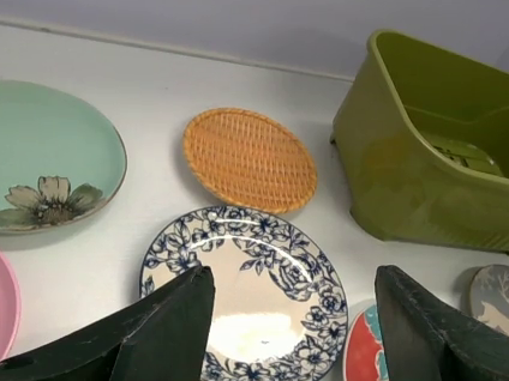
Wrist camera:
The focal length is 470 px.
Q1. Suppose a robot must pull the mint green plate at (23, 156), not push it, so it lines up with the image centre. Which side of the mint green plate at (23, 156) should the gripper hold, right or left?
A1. right

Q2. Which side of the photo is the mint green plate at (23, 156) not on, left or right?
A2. right

